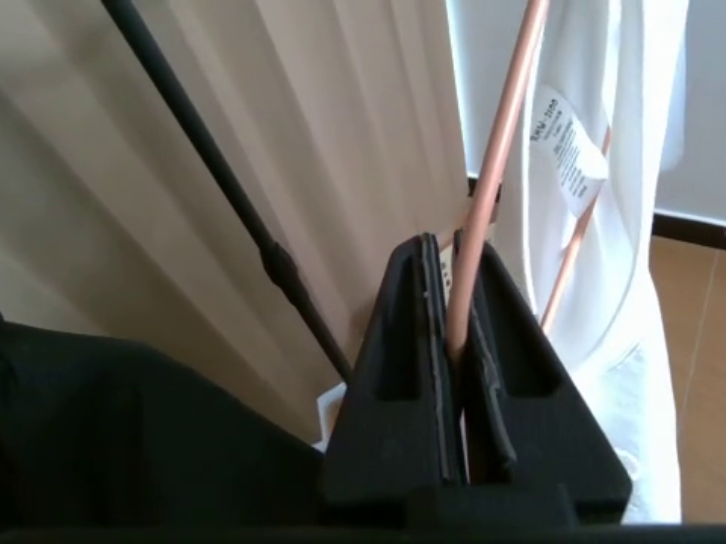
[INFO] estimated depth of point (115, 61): 618 mm
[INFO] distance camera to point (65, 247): 653 mm
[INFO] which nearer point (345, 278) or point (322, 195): point (322, 195)
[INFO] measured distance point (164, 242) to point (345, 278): 472 mm
